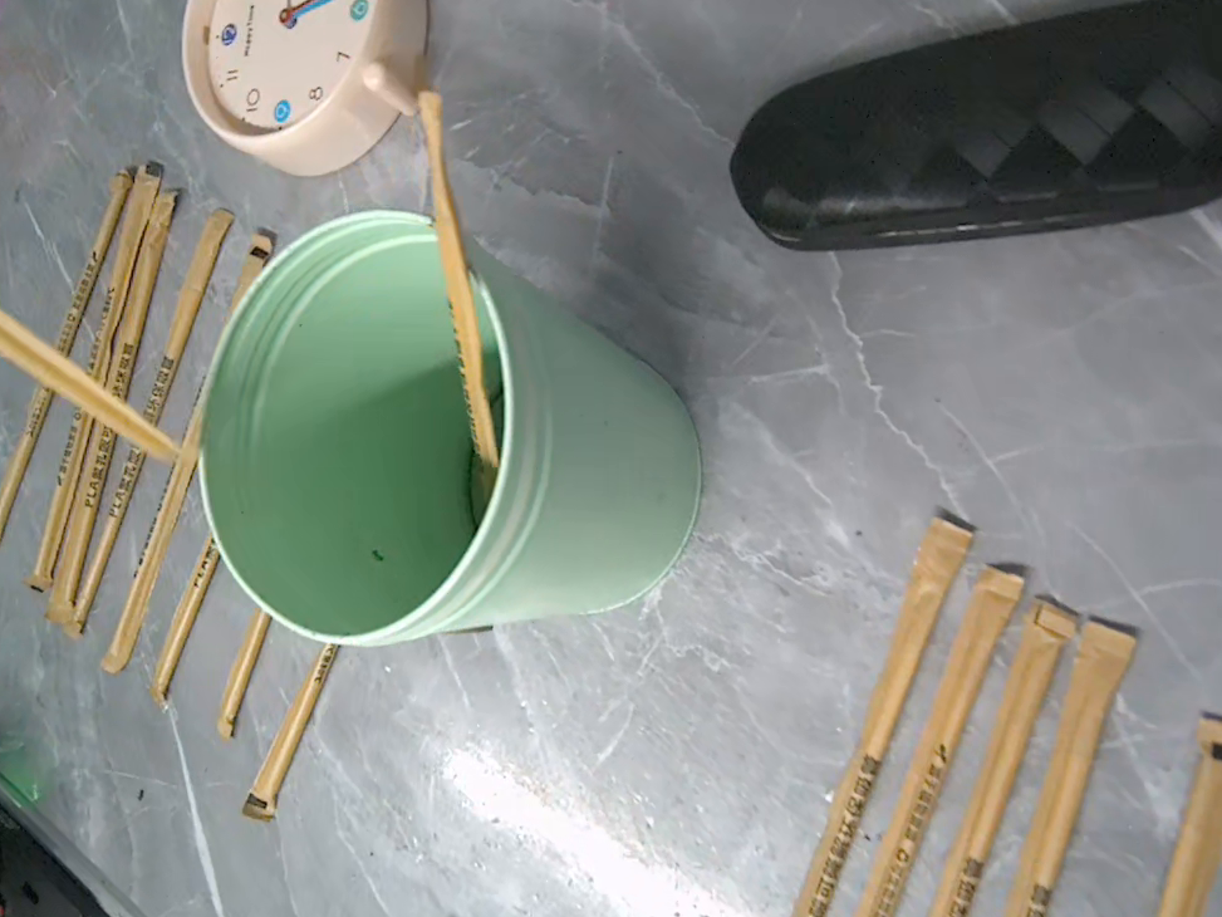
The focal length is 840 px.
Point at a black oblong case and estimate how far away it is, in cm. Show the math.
Position in the image: (1095, 117)
Edges: (989, 32), (1027, 232)
Size in pixels = sqrt((1027 - 989)^2 + (232 - 32)^2) = 204 px
Actual size: about 6.2 cm
Depth = focal length * actual size / size in pixels = 840 * 6.2 / 204 = 25.5 cm
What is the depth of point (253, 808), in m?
0.416
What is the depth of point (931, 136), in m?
0.278
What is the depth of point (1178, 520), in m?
0.273
